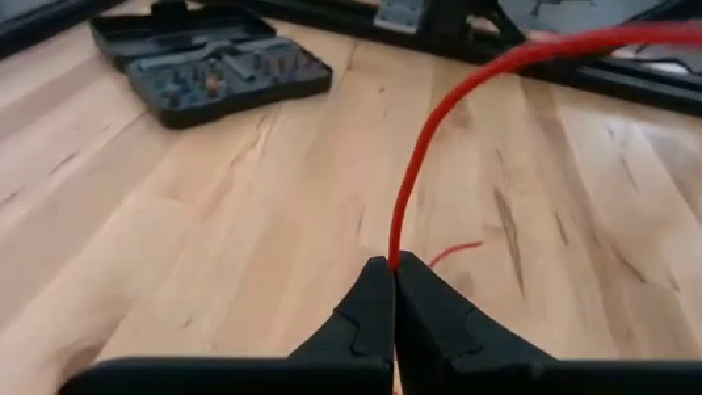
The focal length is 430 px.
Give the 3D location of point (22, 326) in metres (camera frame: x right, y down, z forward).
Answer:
(-0.151, 0.059, 0.194)

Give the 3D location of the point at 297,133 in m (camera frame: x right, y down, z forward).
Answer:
(-0.043, -0.051, 0.342)

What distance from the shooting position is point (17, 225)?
0.235 metres

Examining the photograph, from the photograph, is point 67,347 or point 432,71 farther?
point 432,71

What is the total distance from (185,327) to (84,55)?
0.307 meters

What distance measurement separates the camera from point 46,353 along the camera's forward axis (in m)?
0.186

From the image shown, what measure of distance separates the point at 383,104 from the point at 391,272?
32.2 centimetres

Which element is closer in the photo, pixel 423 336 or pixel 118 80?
pixel 423 336

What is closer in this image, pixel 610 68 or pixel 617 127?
pixel 617 127

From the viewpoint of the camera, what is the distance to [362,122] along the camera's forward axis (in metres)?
0.367

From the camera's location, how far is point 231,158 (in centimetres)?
30.6

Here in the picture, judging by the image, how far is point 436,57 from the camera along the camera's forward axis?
500 millimetres

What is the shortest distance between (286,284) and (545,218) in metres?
0.193

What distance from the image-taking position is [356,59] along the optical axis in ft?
1.514

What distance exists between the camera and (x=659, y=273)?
28.0cm

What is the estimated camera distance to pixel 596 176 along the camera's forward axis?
357 millimetres
